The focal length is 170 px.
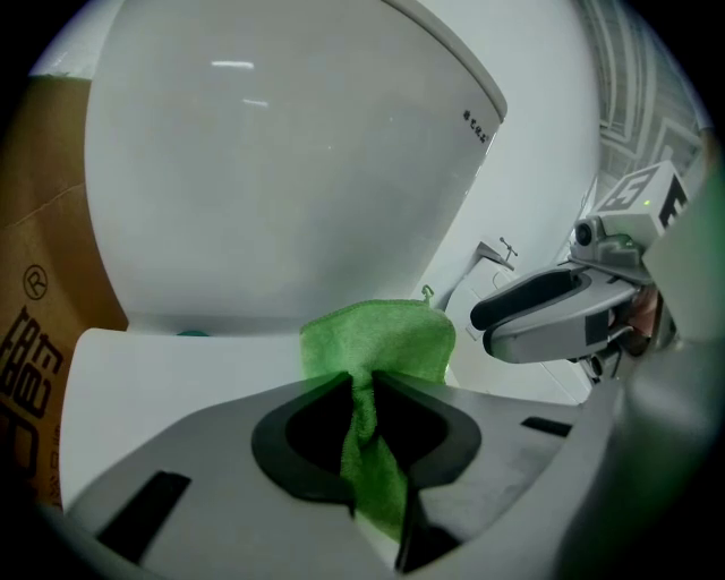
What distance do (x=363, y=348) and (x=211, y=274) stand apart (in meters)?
0.130

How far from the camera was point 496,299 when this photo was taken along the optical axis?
12.7cm

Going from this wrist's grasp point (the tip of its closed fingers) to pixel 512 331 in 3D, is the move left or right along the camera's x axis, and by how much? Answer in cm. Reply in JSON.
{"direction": "right", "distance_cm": 7.7}

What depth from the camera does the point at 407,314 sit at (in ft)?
0.366

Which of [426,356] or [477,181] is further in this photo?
[477,181]

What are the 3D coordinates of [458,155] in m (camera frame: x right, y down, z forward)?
(0.090, -0.127, 0.124)

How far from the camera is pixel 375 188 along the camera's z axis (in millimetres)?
121

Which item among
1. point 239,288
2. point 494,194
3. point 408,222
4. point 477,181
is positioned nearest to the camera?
point 239,288

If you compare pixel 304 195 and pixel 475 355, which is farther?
pixel 475 355

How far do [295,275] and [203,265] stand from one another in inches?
2.97

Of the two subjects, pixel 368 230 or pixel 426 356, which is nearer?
pixel 426 356

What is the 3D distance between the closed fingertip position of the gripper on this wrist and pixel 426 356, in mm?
38

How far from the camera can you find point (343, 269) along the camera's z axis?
15.8 centimetres

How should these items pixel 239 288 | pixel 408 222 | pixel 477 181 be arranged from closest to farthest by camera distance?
pixel 239 288
pixel 408 222
pixel 477 181

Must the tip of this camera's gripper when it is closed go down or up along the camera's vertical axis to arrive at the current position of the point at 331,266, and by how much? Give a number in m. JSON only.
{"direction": "up", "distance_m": 0.075}

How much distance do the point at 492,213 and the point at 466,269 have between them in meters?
0.249

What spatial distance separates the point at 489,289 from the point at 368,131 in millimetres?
635

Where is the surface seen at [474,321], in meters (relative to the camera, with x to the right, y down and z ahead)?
(0.100, 0.028, 0.136)

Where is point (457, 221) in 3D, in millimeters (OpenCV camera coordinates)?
(300, -219, 481)

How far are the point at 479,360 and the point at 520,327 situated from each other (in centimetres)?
60.4

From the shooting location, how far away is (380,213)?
0.448 ft

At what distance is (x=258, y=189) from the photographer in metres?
0.092

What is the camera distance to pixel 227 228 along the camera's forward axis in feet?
0.319

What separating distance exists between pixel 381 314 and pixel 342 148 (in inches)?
4.50

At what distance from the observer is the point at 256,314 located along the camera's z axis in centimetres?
15.0

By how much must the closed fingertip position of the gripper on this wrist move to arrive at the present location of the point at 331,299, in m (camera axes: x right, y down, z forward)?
(-0.040, -0.044, 0.066)

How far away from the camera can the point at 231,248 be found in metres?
0.107
